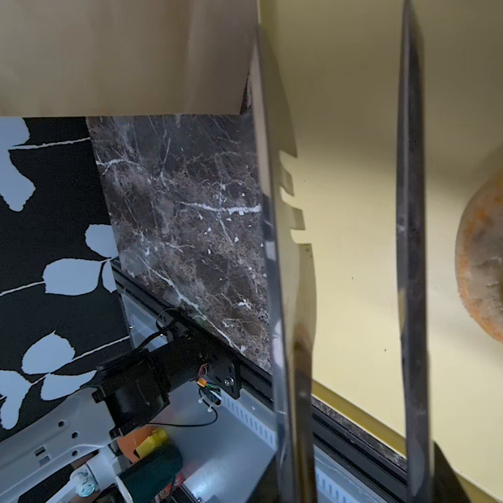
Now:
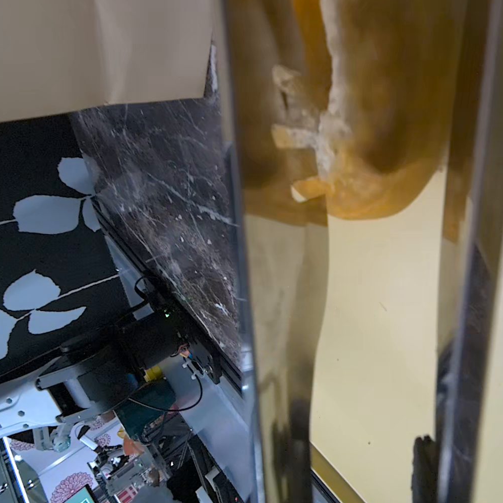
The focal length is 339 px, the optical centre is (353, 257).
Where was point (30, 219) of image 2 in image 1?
[57, 281]
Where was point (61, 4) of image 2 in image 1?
[171, 40]
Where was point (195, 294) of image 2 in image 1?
[218, 305]
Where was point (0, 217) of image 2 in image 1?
[31, 279]
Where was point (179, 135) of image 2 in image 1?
[215, 154]
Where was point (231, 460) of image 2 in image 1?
out of view
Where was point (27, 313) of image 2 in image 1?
[42, 377]
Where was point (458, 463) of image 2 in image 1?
moved
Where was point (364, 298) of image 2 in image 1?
[368, 206]
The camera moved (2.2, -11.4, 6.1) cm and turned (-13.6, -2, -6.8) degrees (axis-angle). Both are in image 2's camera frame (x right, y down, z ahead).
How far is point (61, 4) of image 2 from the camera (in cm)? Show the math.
In image 1: (171, 40)
Lens distortion: small, but non-square pixels can throw off triangulation
Depth ≈ 14.4 cm
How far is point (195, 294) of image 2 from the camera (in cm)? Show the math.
In image 1: (218, 305)
Lens distortion: small
With the camera's turn undone = (218, 305) rotated by (13.6, 2, 6.8) degrees = (232, 209)
Parallax in y = 209 − 294 = -85 px
Pixels from centre = 209 − 257 = -48 px
Depth = (focal length × move down − pixels from centre × move ahead) / parallax = (339 × (-11.4) − (-48) × 6.1) / (-85) = (-3864.6 − (-292.8)) / (-85) = -3571.8 / (-85) = 42.0 cm
